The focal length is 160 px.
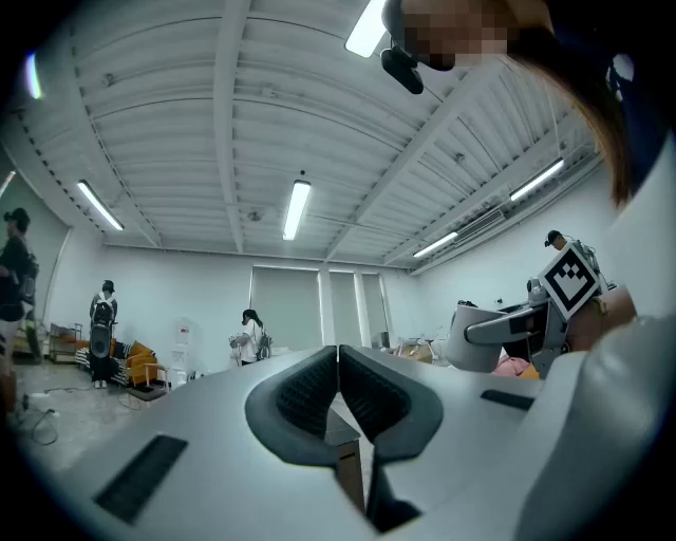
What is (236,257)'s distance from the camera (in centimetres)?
347.5

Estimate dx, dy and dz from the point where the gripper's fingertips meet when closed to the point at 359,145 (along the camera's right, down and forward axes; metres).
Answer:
(0.260, -1.538, 1.541)

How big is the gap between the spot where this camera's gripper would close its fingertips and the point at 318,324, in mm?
3955

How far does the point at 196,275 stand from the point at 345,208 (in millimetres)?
3529

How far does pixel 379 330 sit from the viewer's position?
4370 millimetres

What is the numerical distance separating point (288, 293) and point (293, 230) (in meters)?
1.85

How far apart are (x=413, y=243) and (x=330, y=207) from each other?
2.40m

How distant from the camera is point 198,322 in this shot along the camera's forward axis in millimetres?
2607

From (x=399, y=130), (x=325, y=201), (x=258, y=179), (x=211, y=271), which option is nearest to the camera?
(x=399, y=130)

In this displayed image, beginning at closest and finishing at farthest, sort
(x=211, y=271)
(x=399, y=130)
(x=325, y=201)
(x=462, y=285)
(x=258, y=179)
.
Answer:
(x=399, y=130) → (x=258, y=179) → (x=325, y=201) → (x=211, y=271) → (x=462, y=285)

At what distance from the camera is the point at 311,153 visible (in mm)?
1708

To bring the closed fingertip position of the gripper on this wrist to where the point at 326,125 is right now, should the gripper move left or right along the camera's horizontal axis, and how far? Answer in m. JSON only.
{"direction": "left", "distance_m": 0.123}

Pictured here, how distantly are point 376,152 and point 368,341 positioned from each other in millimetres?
4060

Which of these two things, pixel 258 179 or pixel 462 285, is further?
pixel 462 285

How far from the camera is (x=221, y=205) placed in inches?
87.11

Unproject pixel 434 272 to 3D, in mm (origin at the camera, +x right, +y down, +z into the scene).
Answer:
(3254, 150, 4878)

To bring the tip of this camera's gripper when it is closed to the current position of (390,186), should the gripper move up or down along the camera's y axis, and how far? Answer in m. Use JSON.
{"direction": "up", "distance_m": 1.204}

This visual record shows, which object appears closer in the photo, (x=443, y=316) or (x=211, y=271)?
(x=211, y=271)

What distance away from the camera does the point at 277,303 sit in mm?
3585

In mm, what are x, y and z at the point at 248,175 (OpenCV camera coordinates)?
(-1210, -1253, 1844)

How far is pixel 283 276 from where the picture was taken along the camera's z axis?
12.756ft

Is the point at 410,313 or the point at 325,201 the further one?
the point at 410,313

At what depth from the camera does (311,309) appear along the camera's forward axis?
387.4 cm

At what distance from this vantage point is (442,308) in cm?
451.2

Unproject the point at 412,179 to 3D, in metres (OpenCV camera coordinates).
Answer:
(1.166, -1.380, 2.171)

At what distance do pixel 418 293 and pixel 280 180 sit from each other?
5.43m

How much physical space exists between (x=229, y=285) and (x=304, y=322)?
1.94m
